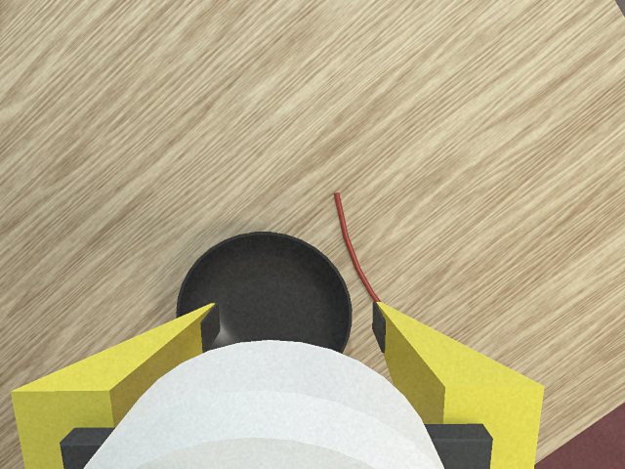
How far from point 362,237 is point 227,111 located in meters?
0.190

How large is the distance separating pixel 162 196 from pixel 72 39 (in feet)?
0.544

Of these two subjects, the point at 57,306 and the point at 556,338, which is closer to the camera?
the point at 57,306

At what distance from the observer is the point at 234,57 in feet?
0.986

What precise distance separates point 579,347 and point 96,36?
0.615 meters

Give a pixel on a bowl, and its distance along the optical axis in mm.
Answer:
(270,291), 337 mm

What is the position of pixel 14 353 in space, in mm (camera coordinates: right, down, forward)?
(-333, 132, 344)

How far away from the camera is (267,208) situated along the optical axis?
0.326 metres

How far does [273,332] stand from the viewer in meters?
0.345

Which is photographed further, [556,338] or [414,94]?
[556,338]

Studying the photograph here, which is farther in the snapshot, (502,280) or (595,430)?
(595,430)

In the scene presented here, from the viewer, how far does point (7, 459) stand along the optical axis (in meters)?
0.366

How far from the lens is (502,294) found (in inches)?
13.75

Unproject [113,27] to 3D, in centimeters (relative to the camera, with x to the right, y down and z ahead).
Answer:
(-18.9, -19.6, 29.3)

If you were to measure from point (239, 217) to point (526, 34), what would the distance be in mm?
340

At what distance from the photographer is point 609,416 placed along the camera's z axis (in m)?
1.244

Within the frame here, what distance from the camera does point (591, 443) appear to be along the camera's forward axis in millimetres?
1262

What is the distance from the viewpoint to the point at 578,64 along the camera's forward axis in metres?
0.311
